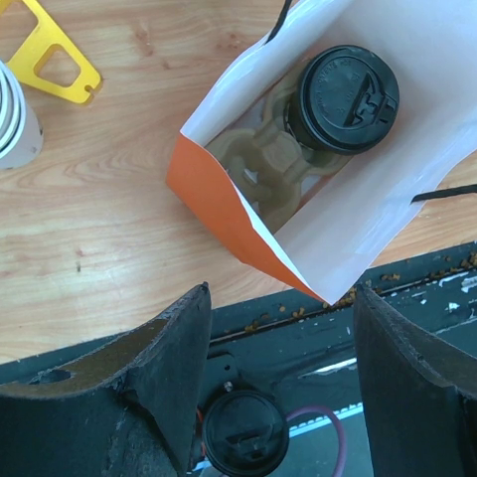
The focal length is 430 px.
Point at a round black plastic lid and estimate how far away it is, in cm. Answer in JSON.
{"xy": [244, 426], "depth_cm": 44.5}
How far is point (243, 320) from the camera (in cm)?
48.8
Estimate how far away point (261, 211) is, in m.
0.437
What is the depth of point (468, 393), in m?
0.063
